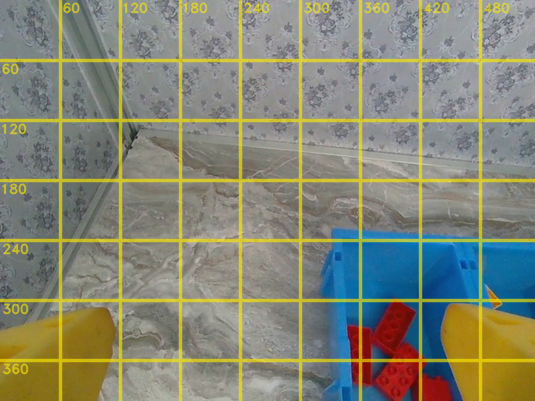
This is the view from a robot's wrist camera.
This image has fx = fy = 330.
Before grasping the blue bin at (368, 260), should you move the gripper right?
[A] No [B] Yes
[B] Yes
